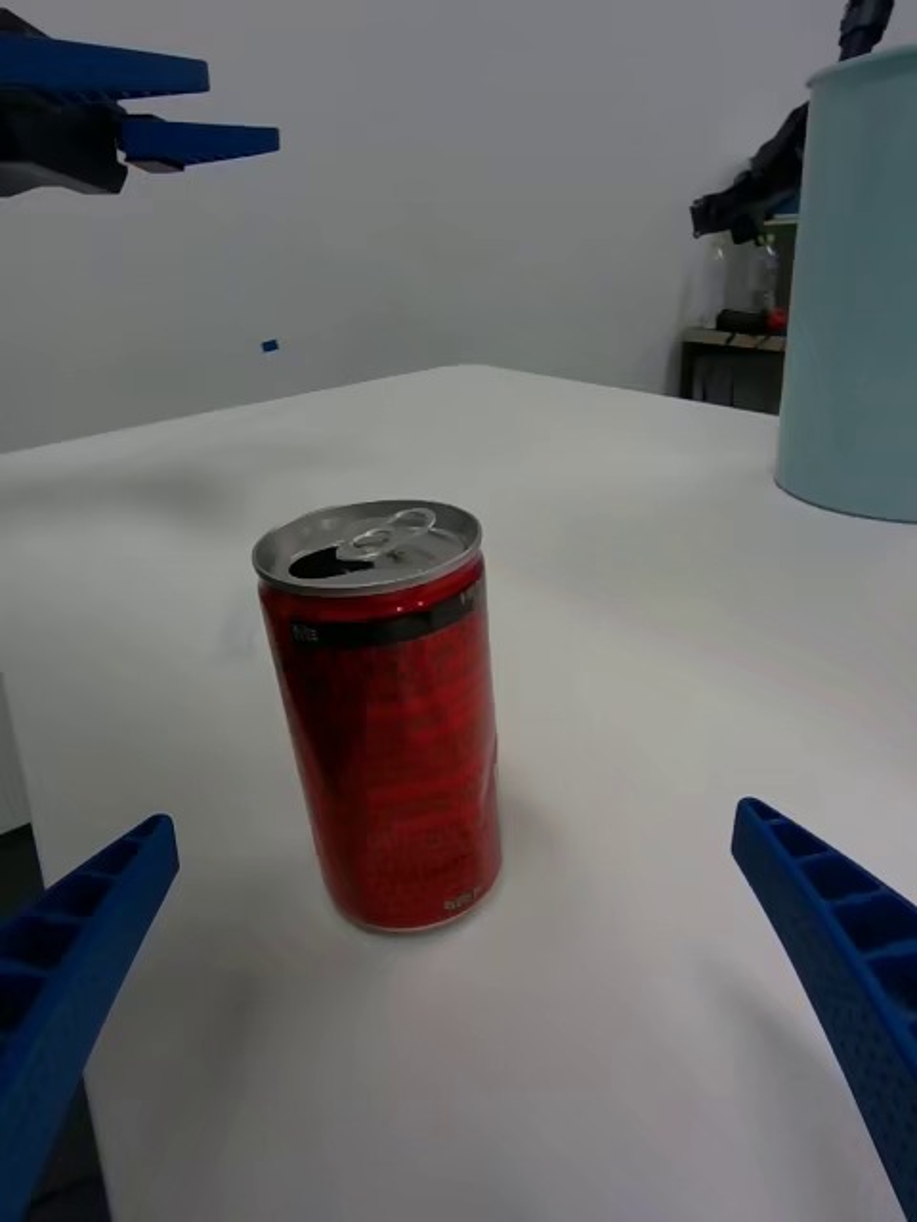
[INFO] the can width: 49 mm
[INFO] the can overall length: 110 mm
